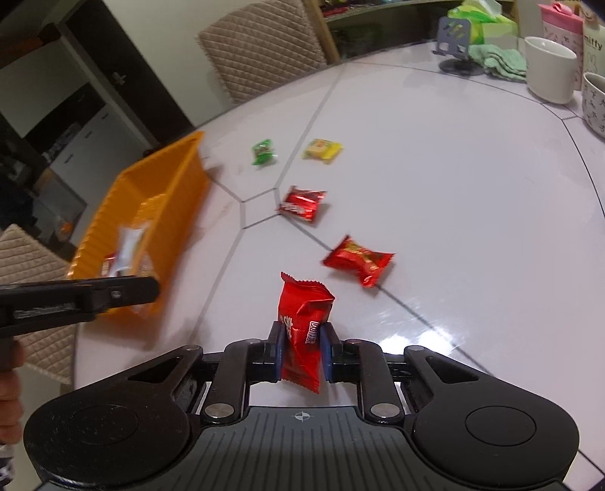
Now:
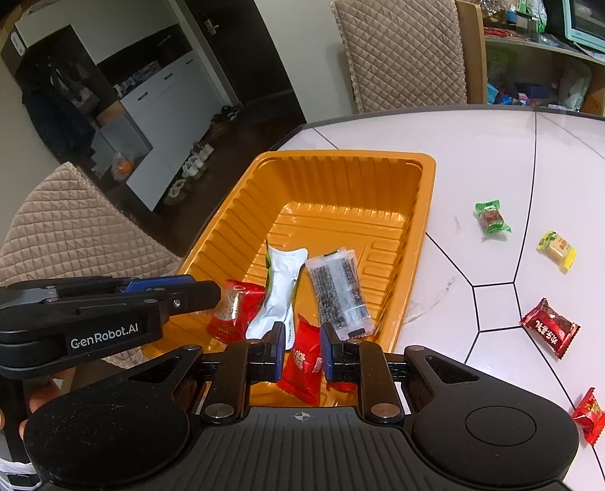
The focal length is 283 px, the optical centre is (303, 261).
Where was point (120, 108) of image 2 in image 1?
[51, 174]
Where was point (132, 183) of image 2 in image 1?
[74, 240]
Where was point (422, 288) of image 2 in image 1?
[208, 217]
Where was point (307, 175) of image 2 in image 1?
[146, 176]
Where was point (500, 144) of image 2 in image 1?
[298, 100]
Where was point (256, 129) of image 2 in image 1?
hidden
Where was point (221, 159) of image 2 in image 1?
hidden
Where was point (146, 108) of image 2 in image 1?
[73, 169]
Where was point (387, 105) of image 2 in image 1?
hidden
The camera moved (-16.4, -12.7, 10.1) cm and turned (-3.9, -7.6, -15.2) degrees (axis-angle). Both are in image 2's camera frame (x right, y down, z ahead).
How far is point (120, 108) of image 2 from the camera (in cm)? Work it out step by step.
Same point in image 1: (51, 174)
Lens distortion: too large to triangulate
Estimated depth ≈ 148.5 cm
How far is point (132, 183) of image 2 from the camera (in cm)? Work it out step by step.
Same point in image 1: (74, 240)
Lens distortion: too large to triangulate
Estimated depth ≈ 168.4 cm
